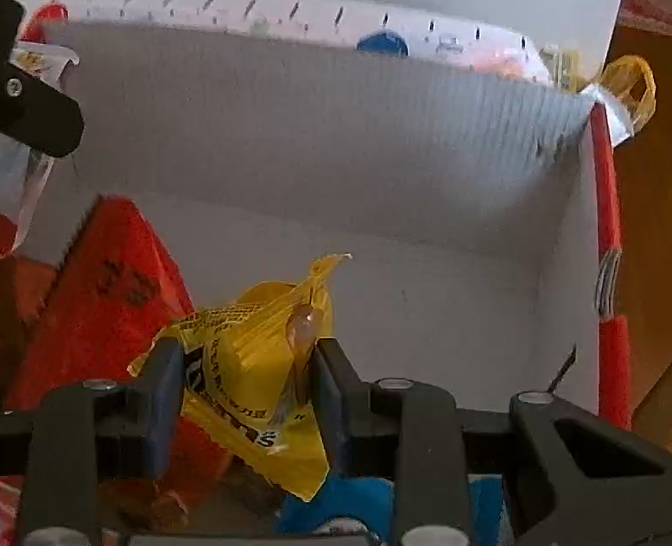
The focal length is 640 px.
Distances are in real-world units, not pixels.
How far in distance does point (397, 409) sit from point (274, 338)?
0.042m

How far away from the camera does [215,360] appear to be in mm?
132

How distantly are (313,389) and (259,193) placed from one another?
0.226 meters

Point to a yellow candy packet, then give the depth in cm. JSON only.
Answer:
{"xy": [254, 358], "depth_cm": 12.9}

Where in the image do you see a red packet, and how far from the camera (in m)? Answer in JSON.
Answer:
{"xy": [107, 298], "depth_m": 0.193}

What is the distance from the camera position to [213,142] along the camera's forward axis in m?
0.322

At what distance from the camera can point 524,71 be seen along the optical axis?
45.0 centimetres

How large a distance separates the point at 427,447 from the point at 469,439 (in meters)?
0.013

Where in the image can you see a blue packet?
(340, 514)

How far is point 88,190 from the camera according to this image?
14.14 inches

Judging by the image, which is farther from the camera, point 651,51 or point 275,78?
point 651,51

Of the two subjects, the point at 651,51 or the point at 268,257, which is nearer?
the point at 268,257

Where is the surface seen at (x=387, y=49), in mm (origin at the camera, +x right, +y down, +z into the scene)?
(41, -163, 456)

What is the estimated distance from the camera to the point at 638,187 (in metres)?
1.504

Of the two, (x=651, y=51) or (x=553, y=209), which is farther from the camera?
(x=651, y=51)

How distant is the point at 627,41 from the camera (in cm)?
199.0

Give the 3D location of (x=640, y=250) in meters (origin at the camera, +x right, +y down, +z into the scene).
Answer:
(0.701, -0.034, 1.364)

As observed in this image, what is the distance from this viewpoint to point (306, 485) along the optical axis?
14.4cm

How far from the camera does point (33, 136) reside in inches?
6.09

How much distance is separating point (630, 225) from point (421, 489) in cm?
151.7
